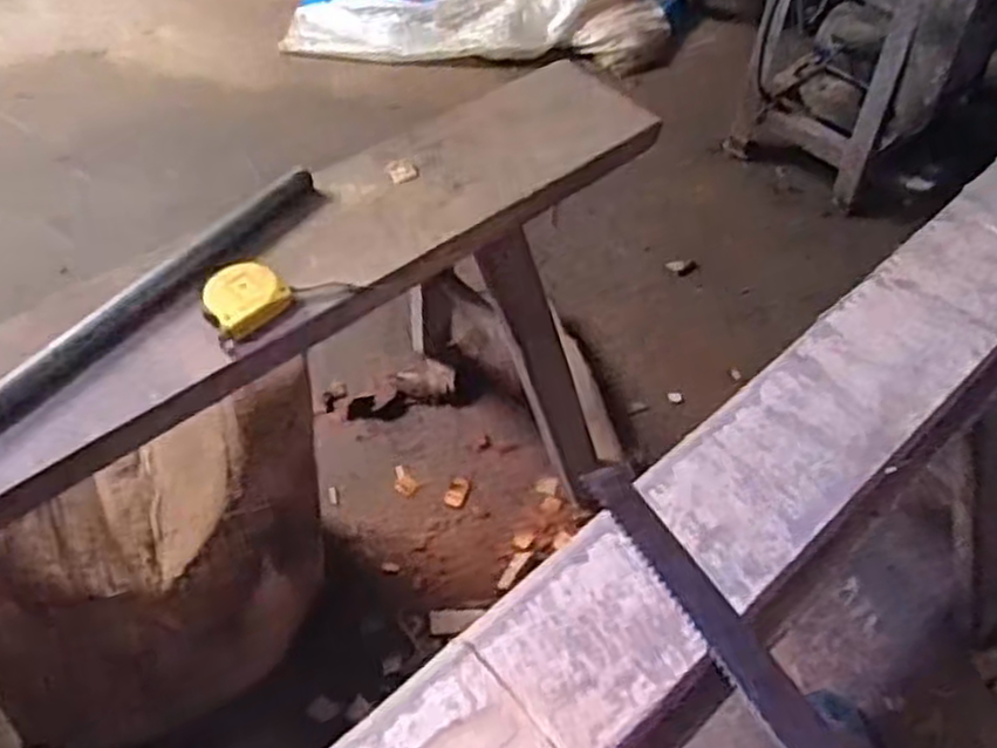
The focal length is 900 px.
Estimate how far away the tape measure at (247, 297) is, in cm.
70.9
